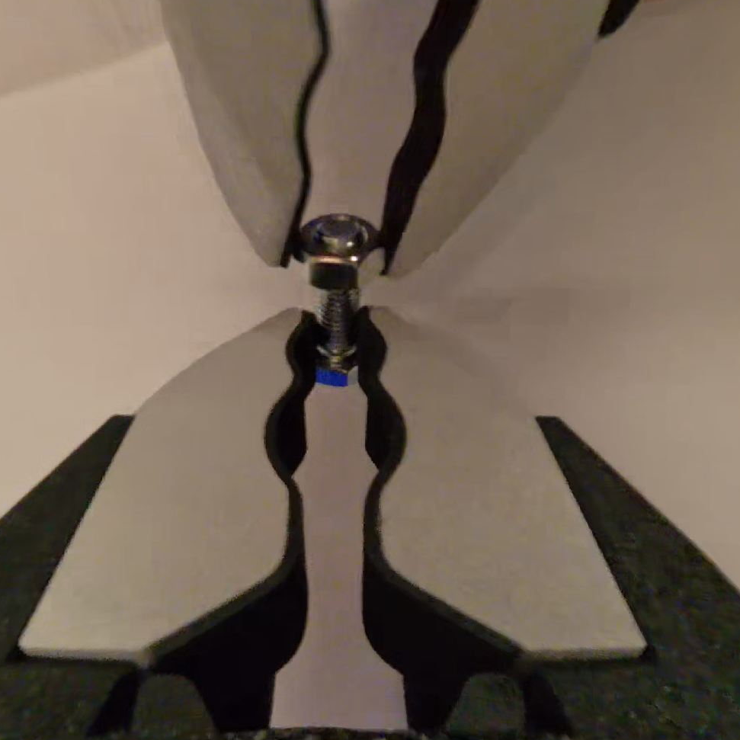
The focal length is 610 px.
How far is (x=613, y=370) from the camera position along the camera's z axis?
0.15m

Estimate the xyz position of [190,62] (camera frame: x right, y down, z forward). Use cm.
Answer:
(-2.8, -4.7, 9.2)

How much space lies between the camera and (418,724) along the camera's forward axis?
161mm

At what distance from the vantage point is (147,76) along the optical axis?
0.23 metres

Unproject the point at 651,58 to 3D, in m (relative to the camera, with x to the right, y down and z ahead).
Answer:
(0.067, -0.075, 0.152)

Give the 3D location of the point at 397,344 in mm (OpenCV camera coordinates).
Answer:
(5, -5, 116)

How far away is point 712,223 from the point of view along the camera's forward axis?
14.3cm

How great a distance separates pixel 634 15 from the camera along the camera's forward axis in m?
0.15

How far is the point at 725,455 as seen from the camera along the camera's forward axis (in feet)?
0.45

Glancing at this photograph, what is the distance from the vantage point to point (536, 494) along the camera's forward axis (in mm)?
85

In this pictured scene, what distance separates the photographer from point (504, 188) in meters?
0.17

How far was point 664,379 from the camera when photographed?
145mm
